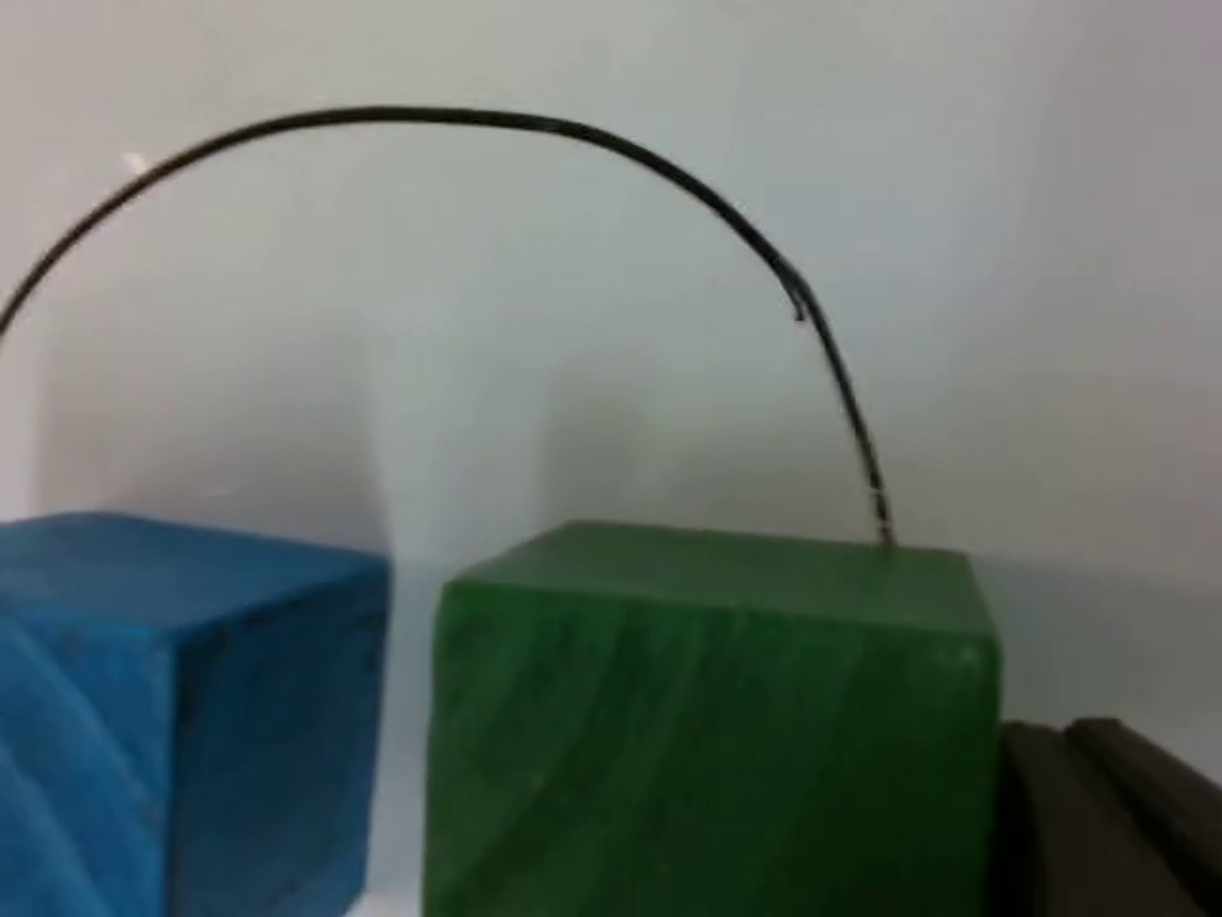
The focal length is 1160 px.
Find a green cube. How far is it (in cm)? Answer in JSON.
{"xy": [707, 726], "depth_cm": 10.0}
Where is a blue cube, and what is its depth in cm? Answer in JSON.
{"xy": [182, 709], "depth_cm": 11.5}
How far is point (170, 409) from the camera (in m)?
0.17
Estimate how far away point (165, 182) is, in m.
0.17
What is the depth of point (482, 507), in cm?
15.8
